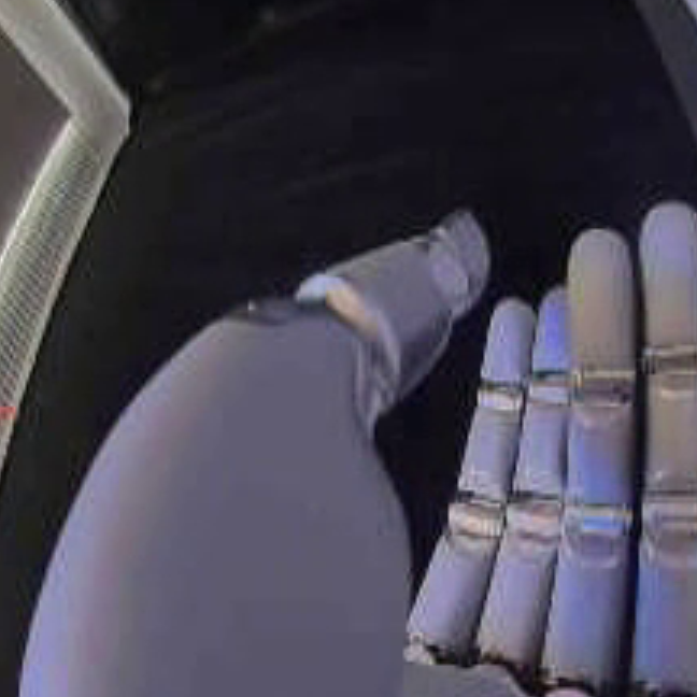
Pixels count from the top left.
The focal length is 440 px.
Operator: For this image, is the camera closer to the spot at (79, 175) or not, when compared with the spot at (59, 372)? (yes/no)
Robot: No
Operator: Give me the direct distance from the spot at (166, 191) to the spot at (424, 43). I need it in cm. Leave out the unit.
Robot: 86
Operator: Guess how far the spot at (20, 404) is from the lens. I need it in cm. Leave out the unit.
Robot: 136
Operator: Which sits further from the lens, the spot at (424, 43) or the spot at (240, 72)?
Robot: spot at (240, 72)
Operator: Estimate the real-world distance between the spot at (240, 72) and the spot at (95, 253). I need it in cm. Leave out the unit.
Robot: 73
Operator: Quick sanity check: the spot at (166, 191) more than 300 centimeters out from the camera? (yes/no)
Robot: No
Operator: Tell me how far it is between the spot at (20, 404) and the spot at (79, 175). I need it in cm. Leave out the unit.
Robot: 74
